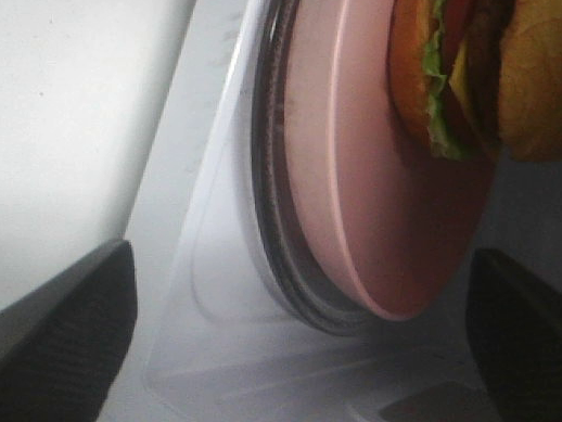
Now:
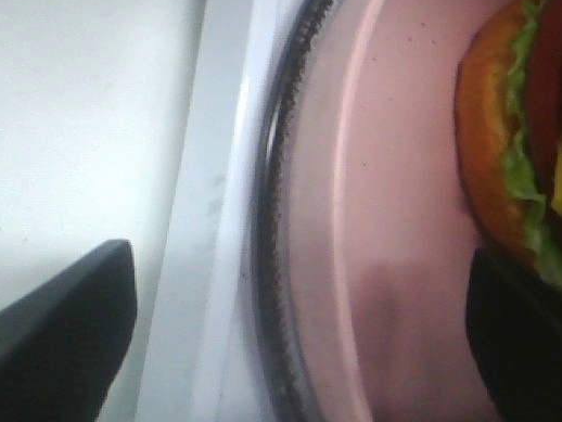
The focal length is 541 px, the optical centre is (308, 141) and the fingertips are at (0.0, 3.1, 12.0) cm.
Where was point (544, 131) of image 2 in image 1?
[453, 32]
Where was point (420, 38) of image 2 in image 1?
out of view
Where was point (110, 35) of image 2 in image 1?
out of view
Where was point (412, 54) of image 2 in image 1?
out of view
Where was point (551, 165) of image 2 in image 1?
[453, 57]
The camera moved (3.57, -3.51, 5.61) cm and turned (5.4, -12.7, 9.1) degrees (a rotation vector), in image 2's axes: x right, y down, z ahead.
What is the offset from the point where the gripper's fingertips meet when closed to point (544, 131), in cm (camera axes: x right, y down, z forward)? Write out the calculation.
In image 1: (453, 32)
Lens distortion: small
Corrected for the turn = (453, 32) rotated by (-5.4, 12.7, -9.1) degrees = (571, 44)
Disparity in y = 44 - 131 = -87 px
Pixels from centre = 44 - 141 = -97 px
Depth = (focal length * move down - pixels from centre * move ahead) / disparity = (541 * (-3.51) - (-97) * 5.61) / (-87) = (-1898.91 - (-544.17)) / (-87) = -1354.74 / (-87) = 15.6 cm
Right of the camera = (x - centre x) * depth / focal length = (544 - 308) * 15.6 / 541 = 6.8 cm
Down from the camera = (y - centre y) * depth / focal length = (131 - 141) * 15.6 / 541 = -0.3 cm
Offset = (right, down, depth) - fingertips = (6.8, -0.3, 15.6) - (0.0, 3.1, 12.0) = (6.8, -3.4, 3.6) cm
Is that point where the fingertips would close? no
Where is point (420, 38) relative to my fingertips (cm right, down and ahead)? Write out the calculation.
In image 1: out of view, so can't triangulate
Estimated depth: about 18.0 cm
Right of the camera = (x - centre x) * depth / focal length = (420 - 308) * 18.0 / 541 = 3.7 cm
Down from the camera = (y - centre y) * depth / focal length = (38 - 141) * 18.0 / 541 = -3.4 cm
Offset = (right, down, depth) - fingertips = (3.7, -3.4, 18.0) - (0.0, 3.1, 12.0) = (3.7, -6.5, 6.0) cm
Is that point where the fingertips would close? no
